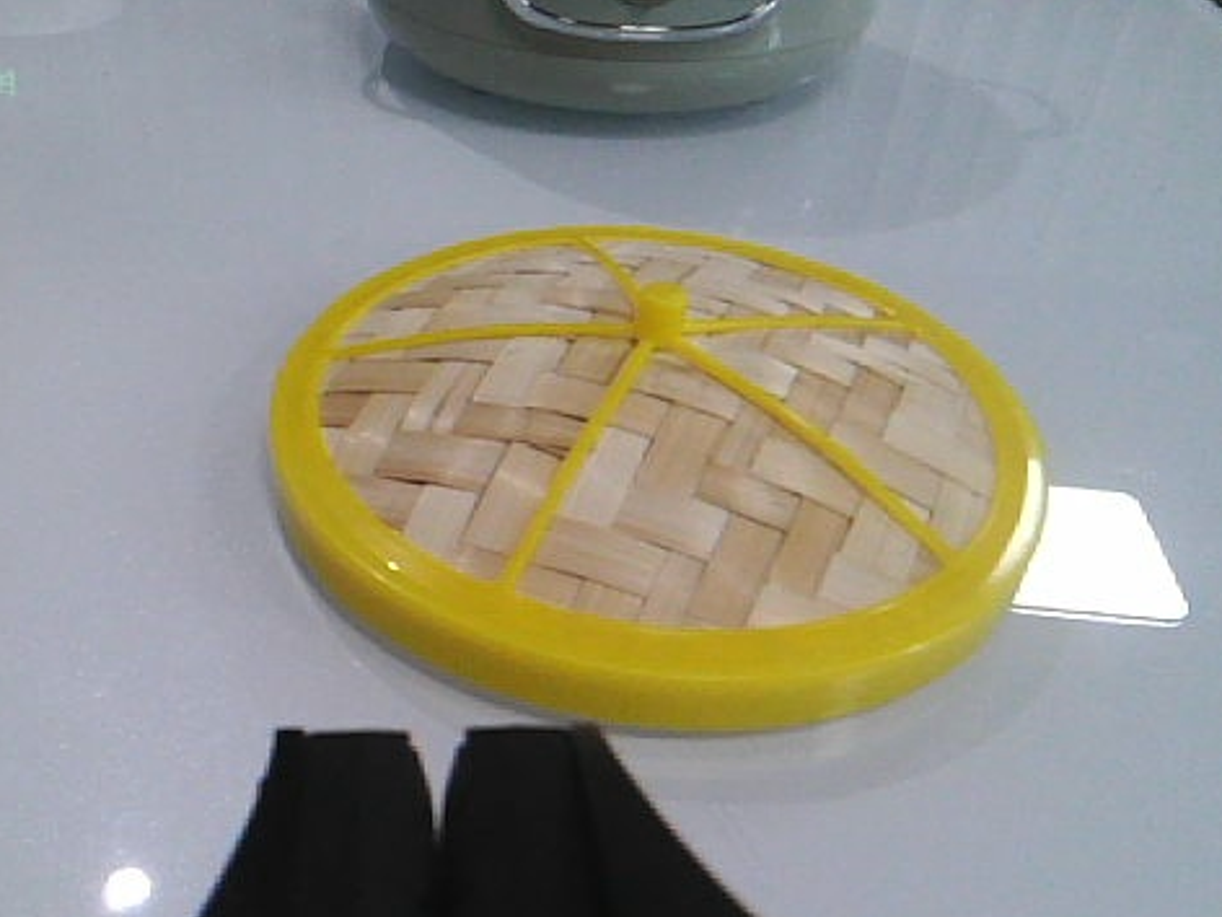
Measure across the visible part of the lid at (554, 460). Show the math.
Actual size ≈ 20.3 cm
Edges: (274, 414), (1035, 541)
Size in pixels = √((1035 − 274)² + (541 − 414)²) = 772 px
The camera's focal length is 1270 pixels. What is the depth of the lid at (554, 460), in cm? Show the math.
Distance from the camera = focal length × actual size ÷ size in pixels = 1270 × 20.3 ÷ 772 = 33.4 cm
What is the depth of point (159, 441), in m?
0.38
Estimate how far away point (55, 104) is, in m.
0.58
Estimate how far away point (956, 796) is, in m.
0.28
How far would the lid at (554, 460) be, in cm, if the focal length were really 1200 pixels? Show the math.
Distance from the camera = focal length × actual size ÷ size in pixels = 1200 × 20.3 ÷ 772 = 31.6 cm
